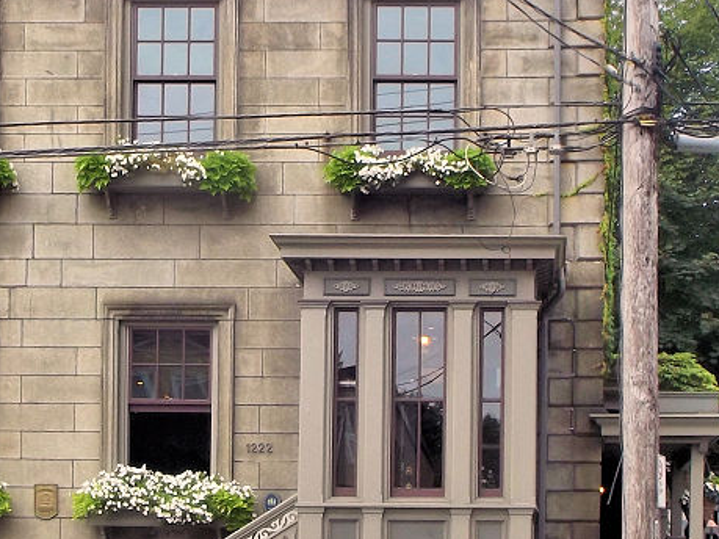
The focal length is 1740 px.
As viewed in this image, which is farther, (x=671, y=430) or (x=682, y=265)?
(x=682, y=265)

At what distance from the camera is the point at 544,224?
59.6 ft

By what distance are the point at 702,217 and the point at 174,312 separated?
719 inches

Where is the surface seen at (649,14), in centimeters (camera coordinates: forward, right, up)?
(1421, 235, 207)

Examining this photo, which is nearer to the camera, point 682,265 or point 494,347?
point 494,347

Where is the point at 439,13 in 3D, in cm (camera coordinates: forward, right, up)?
(1871, 86, 276)

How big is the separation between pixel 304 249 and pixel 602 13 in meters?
4.23

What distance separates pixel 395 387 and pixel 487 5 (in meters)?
4.32

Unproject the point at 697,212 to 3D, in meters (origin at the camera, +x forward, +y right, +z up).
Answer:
(34.33, 6.62, 1.12)

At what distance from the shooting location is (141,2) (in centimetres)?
1876

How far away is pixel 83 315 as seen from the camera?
18.4 metres

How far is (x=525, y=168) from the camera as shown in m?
18.3

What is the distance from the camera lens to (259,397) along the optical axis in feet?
60.3

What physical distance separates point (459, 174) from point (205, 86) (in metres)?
2.99

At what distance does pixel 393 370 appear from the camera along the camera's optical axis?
1714 cm

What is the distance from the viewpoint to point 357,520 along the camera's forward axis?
55.2 ft

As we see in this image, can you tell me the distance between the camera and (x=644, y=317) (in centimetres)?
1399

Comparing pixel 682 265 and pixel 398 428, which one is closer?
pixel 398 428

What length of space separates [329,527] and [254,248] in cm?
327

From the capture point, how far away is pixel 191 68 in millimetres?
18764

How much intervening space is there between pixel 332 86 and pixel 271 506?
14.7 ft
